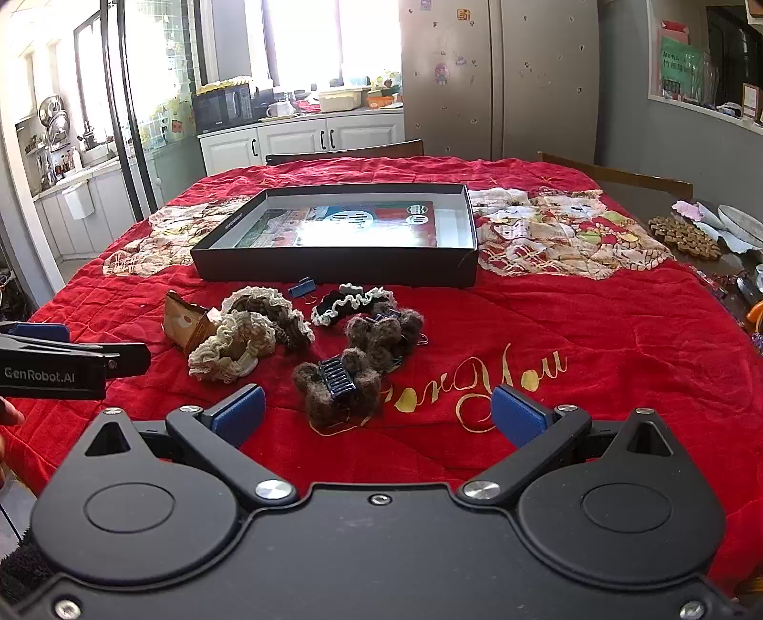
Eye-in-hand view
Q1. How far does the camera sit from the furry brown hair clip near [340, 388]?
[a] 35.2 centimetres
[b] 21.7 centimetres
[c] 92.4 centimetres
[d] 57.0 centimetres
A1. b

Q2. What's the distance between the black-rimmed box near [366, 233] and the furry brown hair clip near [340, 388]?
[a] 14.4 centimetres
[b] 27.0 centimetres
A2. b

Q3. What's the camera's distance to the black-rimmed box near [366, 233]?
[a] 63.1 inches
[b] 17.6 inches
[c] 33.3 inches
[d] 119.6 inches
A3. b

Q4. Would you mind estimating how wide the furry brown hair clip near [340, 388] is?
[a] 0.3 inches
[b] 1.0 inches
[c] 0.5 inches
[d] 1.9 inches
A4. d

